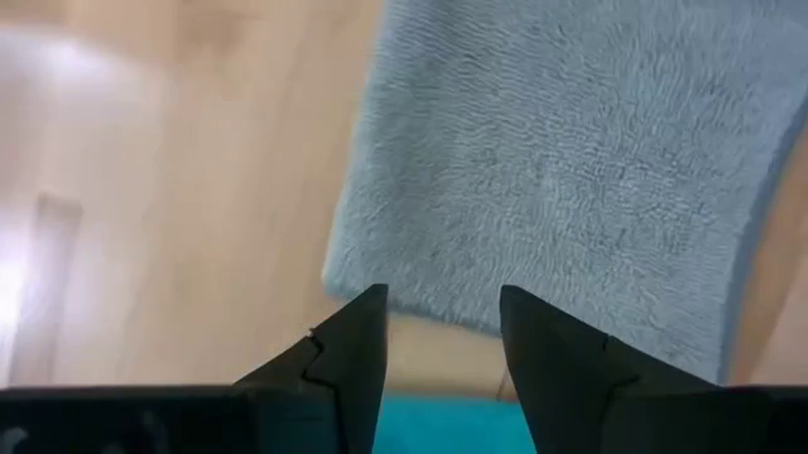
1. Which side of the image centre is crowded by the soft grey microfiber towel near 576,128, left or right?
Right
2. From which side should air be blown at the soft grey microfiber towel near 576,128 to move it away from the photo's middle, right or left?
Left
